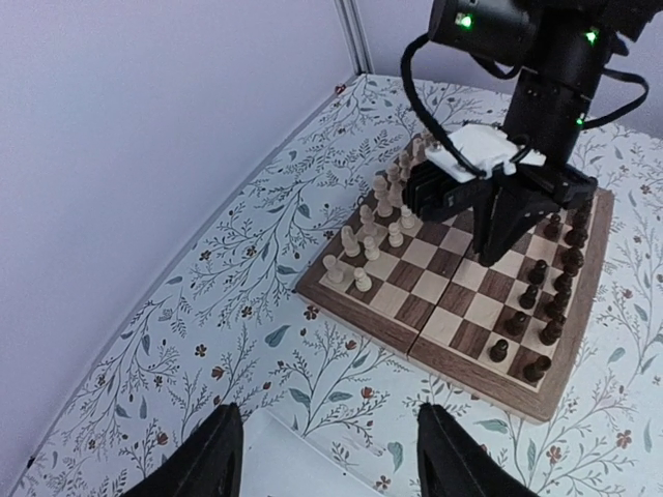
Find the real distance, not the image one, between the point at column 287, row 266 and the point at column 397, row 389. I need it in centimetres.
20 cm.
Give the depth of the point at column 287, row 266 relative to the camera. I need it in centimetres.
43 cm.
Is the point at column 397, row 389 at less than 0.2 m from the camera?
No.
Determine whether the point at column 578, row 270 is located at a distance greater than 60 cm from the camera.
No.
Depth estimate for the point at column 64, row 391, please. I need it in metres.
0.40 m.
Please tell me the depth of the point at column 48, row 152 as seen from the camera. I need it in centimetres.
32 cm.
